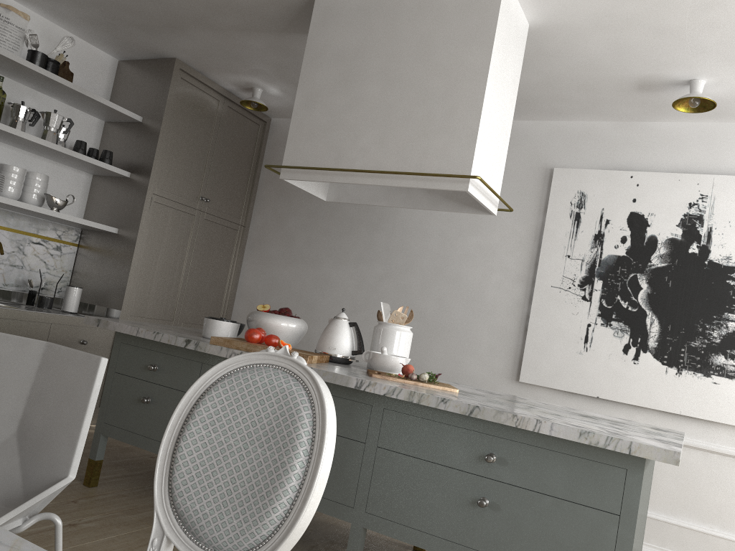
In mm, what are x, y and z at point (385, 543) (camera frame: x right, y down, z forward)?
(75, 1150, 2730)

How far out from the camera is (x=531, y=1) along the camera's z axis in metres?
2.69

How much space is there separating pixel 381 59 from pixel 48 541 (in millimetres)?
2219

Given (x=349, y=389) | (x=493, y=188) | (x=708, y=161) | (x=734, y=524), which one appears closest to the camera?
(x=349, y=389)

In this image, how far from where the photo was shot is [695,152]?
3.58 metres

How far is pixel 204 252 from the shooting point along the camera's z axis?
15.0ft

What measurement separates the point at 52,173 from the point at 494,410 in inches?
131

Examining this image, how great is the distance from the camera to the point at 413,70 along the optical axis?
8.70 ft

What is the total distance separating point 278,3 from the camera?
3119 mm

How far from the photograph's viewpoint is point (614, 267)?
11.9 ft

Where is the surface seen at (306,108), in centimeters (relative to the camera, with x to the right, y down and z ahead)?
(-28, -75, 287)

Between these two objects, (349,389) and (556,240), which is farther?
(556,240)

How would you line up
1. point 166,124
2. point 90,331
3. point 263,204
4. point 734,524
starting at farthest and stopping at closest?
point 263,204
point 166,124
point 90,331
point 734,524

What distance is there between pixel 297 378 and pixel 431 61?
1836 mm

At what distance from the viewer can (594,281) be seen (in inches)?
145

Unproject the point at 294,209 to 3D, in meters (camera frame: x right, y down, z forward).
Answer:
(-0.55, -0.50, 4.78)

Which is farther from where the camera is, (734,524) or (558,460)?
(734,524)

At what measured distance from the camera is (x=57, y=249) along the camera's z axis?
13.4 ft

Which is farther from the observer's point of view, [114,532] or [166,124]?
[166,124]

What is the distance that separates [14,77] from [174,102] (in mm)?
914

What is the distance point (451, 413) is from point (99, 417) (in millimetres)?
1614

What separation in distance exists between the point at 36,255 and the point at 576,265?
10.8 feet

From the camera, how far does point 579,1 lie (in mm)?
2628
